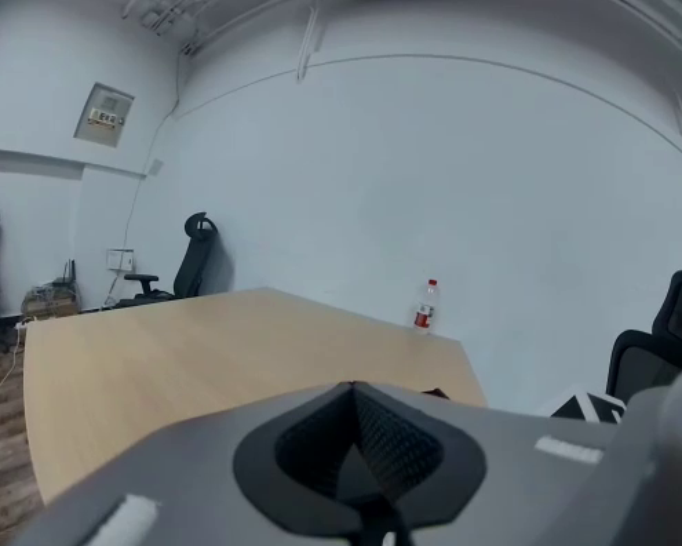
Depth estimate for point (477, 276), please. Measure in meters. It's 0.773 m away.
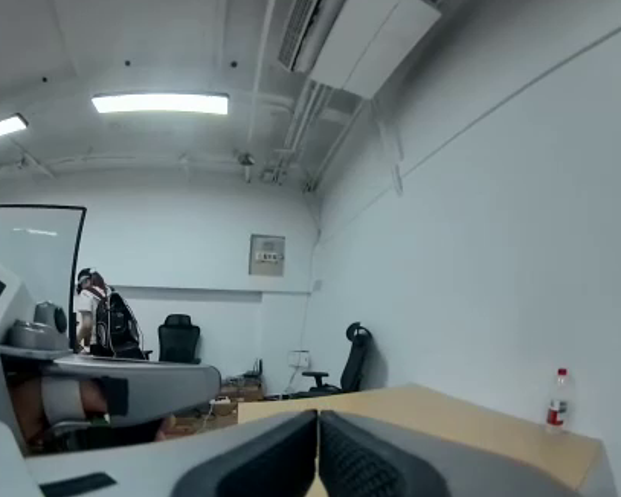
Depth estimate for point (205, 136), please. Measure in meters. It's 2.794 m away.
